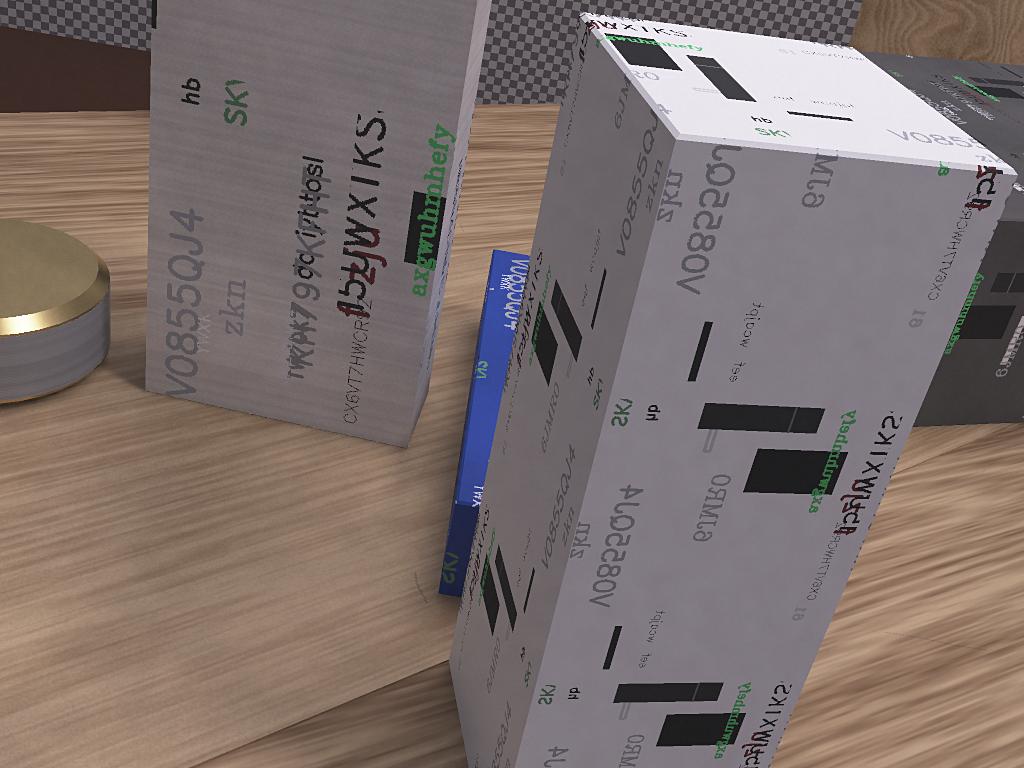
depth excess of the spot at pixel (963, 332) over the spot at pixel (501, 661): 20.1 cm
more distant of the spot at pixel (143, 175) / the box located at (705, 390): The spot at pixel (143, 175)
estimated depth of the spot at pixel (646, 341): 21.5 cm
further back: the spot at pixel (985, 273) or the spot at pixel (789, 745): The spot at pixel (985, 273)
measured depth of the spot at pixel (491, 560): 30.4 cm
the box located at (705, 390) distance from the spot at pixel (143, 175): 44.4 cm
